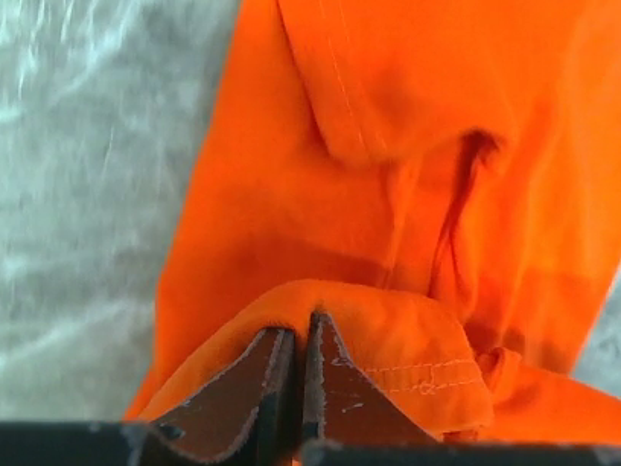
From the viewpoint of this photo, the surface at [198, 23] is 18.3 cm away.
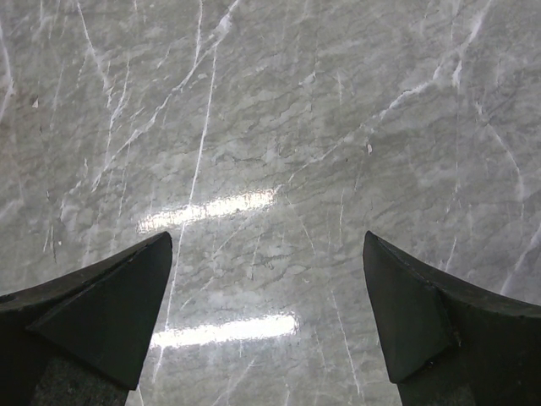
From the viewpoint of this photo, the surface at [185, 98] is 32.6 cm away.
